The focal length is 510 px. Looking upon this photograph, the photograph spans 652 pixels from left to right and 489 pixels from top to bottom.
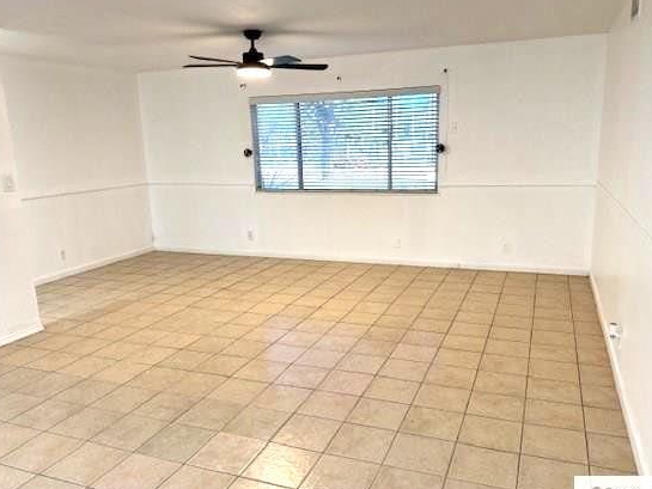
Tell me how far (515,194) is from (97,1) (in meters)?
4.03

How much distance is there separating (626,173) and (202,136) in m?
4.89

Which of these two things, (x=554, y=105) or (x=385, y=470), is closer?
(x=385, y=470)

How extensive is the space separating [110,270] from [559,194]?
16.3ft

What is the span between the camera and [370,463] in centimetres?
223

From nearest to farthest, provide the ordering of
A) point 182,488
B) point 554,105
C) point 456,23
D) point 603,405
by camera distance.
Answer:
1. point 182,488
2. point 603,405
3. point 456,23
4. point 554,105

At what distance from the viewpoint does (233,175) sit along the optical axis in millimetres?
6411

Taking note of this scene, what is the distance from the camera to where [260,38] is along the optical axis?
14.6ft

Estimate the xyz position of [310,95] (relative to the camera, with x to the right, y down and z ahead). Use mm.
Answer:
(-174, -1681, 5789)

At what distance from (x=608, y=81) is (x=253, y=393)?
154 inches

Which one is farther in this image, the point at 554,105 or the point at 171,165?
the point at 171,165

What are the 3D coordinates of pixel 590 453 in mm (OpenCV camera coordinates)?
(1167, 924, 2216)

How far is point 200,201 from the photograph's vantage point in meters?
6.67

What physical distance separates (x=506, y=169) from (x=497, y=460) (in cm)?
363

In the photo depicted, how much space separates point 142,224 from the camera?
6.85 meters

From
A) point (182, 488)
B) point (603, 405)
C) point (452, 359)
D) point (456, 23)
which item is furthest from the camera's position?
point (456, 23)

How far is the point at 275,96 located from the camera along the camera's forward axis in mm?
5964

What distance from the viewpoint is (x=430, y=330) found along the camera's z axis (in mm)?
3754

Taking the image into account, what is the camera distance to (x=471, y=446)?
232 centimetres

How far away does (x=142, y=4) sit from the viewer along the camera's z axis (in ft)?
10.9

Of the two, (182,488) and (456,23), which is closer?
(182,488)

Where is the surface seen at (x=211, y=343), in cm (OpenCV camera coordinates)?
(-82, 71, 366)

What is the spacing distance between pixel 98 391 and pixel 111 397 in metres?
0.13
